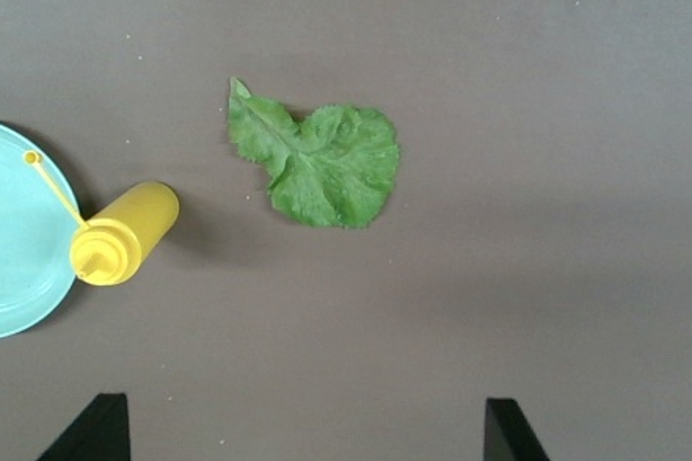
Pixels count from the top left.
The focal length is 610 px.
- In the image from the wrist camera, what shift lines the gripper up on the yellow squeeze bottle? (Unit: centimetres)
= left by 13.7 / up by 0.4
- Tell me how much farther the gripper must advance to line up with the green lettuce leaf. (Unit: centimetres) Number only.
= 38.3
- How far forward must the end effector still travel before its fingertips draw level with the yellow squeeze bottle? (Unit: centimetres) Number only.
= 24.6
